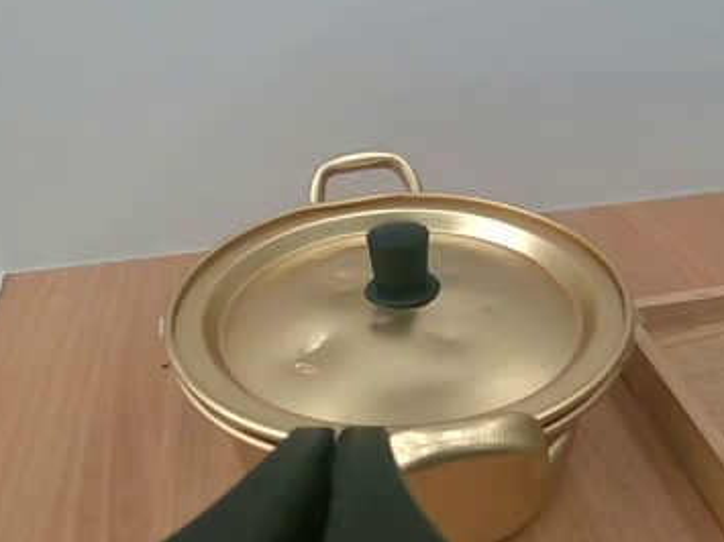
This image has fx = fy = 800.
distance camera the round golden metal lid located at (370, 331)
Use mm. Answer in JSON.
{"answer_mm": 279}
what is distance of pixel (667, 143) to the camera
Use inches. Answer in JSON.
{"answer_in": 19.6}
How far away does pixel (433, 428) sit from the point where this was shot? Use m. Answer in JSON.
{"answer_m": 0.230}
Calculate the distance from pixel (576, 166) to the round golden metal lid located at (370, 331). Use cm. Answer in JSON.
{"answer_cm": 27.1}
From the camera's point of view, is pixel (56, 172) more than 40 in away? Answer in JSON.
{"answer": false}
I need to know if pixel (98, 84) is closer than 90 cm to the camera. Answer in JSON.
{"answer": true}
